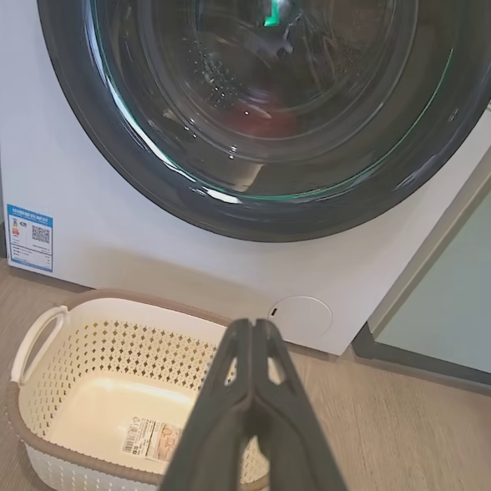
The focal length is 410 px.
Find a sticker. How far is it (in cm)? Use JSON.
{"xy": [30, 225], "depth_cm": 62.4}
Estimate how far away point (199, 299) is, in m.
0.699
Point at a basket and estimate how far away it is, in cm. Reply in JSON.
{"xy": [104, 389], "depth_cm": 58.8}
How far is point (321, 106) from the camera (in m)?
0.493
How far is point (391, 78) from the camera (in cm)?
45.4
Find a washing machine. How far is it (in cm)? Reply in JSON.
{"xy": [250, 133], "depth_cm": 52.9}
